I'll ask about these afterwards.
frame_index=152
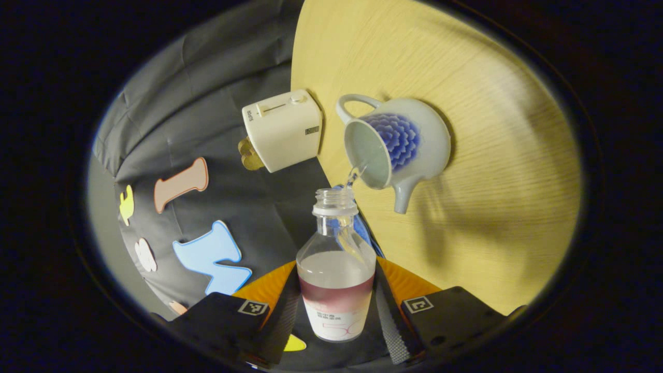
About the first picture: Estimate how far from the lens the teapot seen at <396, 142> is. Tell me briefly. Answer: Roughly 9.9cm from the viewpoint.
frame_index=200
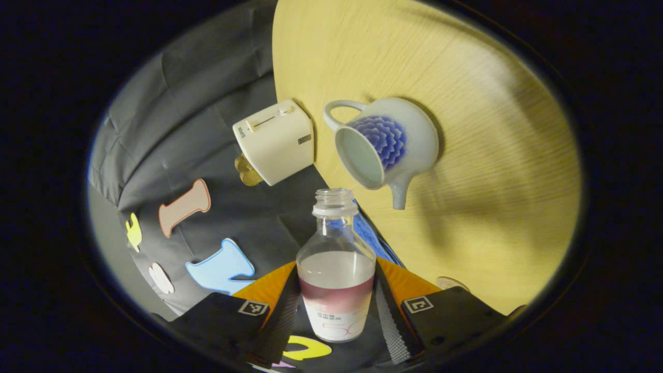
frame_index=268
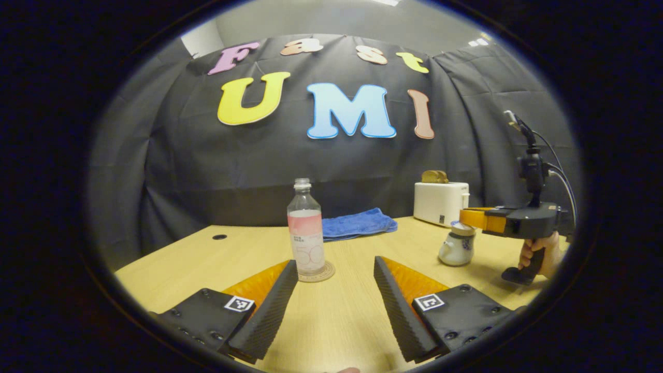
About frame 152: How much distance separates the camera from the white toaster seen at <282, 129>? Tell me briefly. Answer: 30.1cm.
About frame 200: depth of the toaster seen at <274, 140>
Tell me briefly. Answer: About 31.0cm.
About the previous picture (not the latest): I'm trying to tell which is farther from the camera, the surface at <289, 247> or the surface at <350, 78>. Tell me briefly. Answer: The surface at <289, 247>.
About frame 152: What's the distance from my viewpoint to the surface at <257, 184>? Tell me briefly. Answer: Its depth is about 49.8cm.
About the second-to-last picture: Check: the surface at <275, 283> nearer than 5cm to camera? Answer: no
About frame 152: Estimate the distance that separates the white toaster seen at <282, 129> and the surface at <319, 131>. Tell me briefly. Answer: Approximately 9.5cm.
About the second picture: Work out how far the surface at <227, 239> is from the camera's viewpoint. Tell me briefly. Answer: I'd estimate 44.3cm.
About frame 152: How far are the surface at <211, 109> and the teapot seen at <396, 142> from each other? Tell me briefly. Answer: Best guess: 76.1cm.
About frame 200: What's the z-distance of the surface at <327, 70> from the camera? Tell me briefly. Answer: 18.2cm from the camera.
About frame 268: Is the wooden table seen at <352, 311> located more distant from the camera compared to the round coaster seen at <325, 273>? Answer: no
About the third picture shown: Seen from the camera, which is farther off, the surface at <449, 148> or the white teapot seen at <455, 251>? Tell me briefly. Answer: The surface at <449, 148>, it's more distant.
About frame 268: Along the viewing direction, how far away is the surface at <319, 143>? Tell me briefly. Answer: Roughly 62.5cm.
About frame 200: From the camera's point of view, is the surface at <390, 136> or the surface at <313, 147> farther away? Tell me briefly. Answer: Probably the surface at <313, 147>.
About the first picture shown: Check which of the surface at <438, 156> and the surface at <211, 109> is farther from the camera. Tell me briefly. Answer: It would be the surface at <211, 109>.
